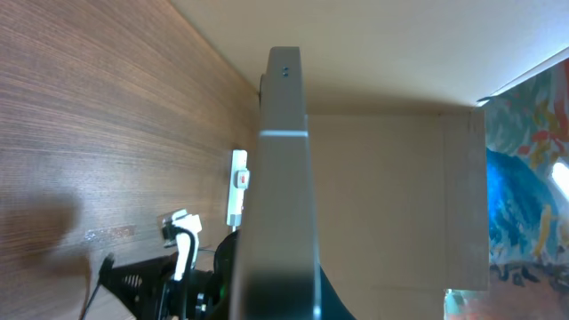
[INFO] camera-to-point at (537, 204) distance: 93.2 inches.
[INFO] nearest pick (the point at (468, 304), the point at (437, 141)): The point at (437, 141).
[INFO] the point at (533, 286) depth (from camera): 90.0 inches.
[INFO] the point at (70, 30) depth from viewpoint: 12.8 inches.
